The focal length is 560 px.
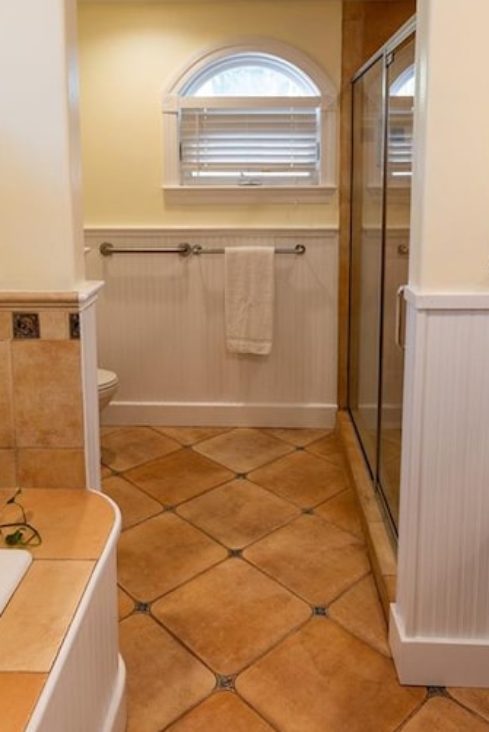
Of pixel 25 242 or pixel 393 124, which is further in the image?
pixel 393 124

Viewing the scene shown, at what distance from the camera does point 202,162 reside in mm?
2750

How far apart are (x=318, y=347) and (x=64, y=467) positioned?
69.1 inches

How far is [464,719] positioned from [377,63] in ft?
6.97

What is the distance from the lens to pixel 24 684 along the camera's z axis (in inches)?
40.8

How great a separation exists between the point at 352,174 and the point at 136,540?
1860 millimetres

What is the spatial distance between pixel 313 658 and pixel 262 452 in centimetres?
115

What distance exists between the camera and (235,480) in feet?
8.83

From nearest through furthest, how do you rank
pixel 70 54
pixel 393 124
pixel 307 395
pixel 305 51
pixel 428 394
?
pixel 70 54 → pixel 428 394 → pixel 393 124 → pixel 305 51 → pixel 307 395

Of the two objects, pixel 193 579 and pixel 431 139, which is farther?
pixel 193 579

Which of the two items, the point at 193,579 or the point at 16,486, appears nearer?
the point at 16,486

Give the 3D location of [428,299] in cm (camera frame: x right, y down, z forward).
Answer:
(46, -18, 142)

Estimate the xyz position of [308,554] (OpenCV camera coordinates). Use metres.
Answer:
(0.23, 0.64, 2.25)

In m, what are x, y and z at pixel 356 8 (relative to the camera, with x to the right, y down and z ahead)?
(0.56, -1.76, 2.46)

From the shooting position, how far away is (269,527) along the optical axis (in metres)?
2.39

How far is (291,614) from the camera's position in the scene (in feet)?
6.52

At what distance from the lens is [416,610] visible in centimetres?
172

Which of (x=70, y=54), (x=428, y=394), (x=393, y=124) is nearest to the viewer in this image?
(x=70, y=54)

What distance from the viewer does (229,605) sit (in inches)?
79.3

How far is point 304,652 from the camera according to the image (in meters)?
1.86

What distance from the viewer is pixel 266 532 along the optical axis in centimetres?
236

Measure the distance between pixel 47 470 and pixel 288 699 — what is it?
0.88 m

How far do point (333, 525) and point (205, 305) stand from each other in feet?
3.97
